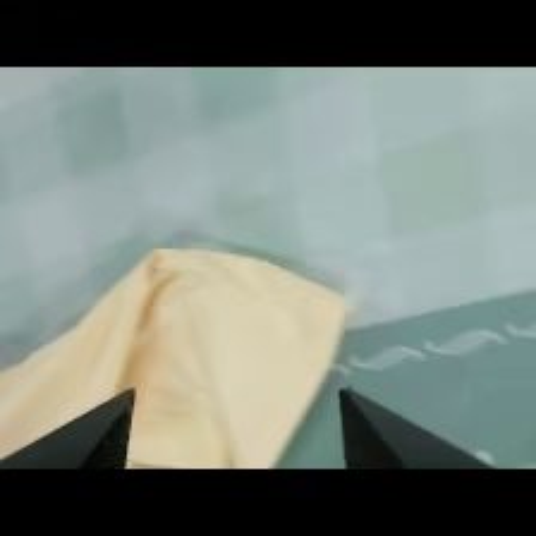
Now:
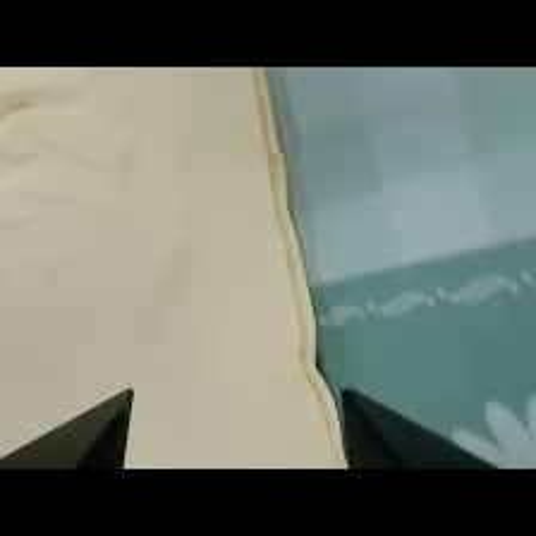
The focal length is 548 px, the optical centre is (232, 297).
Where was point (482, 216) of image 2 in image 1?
[401, 295]
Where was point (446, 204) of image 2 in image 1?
[369, 284]
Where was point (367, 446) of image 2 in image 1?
on the gripper
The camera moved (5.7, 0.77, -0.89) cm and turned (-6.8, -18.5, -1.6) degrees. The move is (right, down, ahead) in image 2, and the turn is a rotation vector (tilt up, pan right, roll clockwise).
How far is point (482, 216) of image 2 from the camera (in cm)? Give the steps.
In image 1: (401, 295)
Lens distortion: small
Without the rotation = (401, 295) rotated by (6.8, 18.5, 1.6) degrees = (628, 231)
Shift in x = 628 - 482 = 146 px
Pixels from centre = 628 - 232 = 396 px
Depth = (focal length * move right - pixels from centre * move ahead) / shift = (548 * 5.7 - 396 * (-0.89)) / 146 = (3123.6 - (-352.44)) / 146 = 3476.04 / 146 = 23.8 cm
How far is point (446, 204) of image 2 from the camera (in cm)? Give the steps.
In image 1: (369, 284)
Lens distortion: small
Without the rotation = (369, 284) rotated by (6.8, 18.5, 1.6) degrees = (586, 218)
Shift in x = 586 - 446 = 140 px
Pixels from centre = 586 - 232 = 354 px
Depth = (focal length * move right - pixels from centre * move ahead) / shift = (548 * 5.7 - 354 * (-0.89)) / 140 = (3123.6 - (-315.06)) / 140 = 3438.66 / 140 = 24.6 cm
